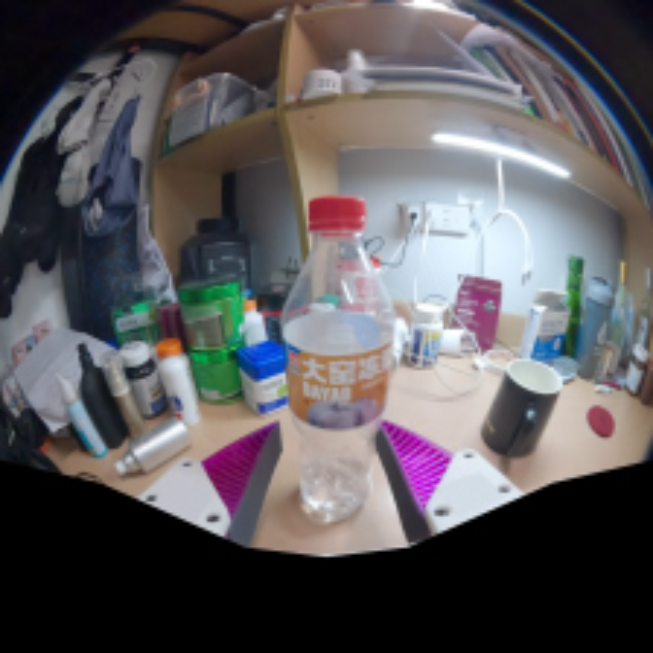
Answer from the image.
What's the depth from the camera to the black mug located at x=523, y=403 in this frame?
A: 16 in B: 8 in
B: 8 in
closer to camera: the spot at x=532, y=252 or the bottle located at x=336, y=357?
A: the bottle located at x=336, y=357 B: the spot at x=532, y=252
A: the bottle located at x=336, y=357
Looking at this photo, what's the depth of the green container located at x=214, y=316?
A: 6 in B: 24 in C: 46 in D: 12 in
D: 12 in
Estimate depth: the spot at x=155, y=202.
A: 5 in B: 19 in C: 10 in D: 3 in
B: 19 in
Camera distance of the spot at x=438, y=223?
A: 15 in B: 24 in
B: 24 in
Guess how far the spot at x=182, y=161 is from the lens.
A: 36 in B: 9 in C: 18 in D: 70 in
C: 18 in
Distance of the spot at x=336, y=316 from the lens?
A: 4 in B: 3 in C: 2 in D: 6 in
A: 4 in
